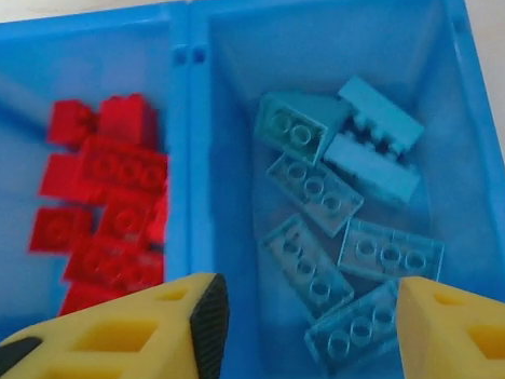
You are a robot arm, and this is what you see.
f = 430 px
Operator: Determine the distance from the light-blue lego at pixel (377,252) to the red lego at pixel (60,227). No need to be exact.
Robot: 9 inches
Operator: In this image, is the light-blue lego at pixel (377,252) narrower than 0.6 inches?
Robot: no
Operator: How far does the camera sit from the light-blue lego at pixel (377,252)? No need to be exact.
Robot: 11 inches
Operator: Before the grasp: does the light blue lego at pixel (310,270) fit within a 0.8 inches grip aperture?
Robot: no
